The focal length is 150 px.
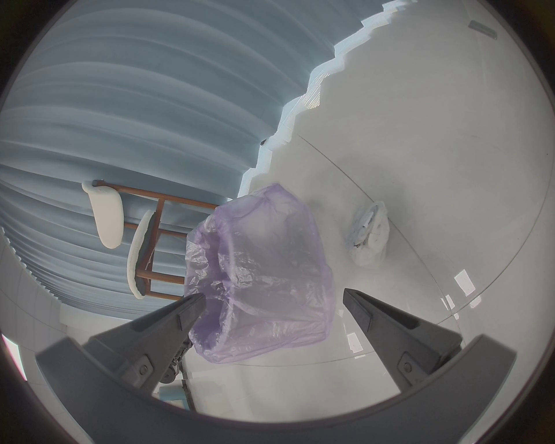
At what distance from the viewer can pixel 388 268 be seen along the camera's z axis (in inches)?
8.51

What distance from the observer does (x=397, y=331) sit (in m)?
0.044

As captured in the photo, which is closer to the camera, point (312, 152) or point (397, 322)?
point (397, 322)

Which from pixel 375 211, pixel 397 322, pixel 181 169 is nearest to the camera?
pixel 397 322

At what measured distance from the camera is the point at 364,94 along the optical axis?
0.278 meters

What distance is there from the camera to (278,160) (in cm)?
54.9

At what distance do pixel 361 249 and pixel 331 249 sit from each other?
0.364ft

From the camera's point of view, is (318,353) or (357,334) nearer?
(357,334)

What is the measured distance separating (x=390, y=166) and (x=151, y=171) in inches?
31.73

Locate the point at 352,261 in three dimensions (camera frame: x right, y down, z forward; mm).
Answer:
(150, 79, 273)

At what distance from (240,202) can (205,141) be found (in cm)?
46.7

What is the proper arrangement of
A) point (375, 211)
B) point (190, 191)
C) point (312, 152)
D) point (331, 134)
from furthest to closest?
point (190, 191)
point (312, 152)
point (331, 134)
point (375, 211)

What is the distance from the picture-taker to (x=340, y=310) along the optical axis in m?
0.270

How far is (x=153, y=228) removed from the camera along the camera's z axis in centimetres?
57.0

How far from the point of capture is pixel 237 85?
1.386ft

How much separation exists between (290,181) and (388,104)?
346 millimetres

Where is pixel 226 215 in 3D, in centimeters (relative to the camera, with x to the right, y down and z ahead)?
(-6.4, -0.9, 18.6)

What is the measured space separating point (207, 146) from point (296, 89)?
40.6cm

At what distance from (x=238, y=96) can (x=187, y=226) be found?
760 mm

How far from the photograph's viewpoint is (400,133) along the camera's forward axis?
21.4cm

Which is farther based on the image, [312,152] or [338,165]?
[312,152]

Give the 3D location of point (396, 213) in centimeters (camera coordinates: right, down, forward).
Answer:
(21.2, -1.6, 22.3)

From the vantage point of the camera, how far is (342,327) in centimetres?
25.4
